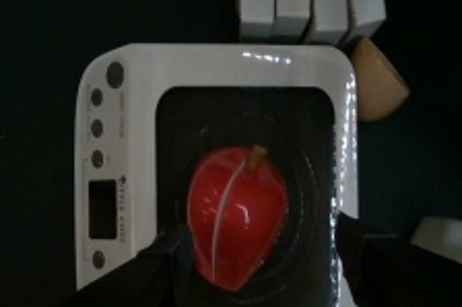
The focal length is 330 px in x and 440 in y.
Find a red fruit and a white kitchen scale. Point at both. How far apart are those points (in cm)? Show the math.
Red fruit: at (236, 213), depth: about 16.7 cm
White kitchen scale: at (128, 182), depth: about 19.2 cm
Gap in the image plane: about 6.6 cm
Depth gap = 19.2 - 16.7 = 2.5 cm
Total distance = sqrt(gap in the image plane^2 + depth gap^2) = sqrt(6.6^2 + 2.5^2) = 7.1 cm
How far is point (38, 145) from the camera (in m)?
0.221
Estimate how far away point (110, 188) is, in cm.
19.7
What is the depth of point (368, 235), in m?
0.118
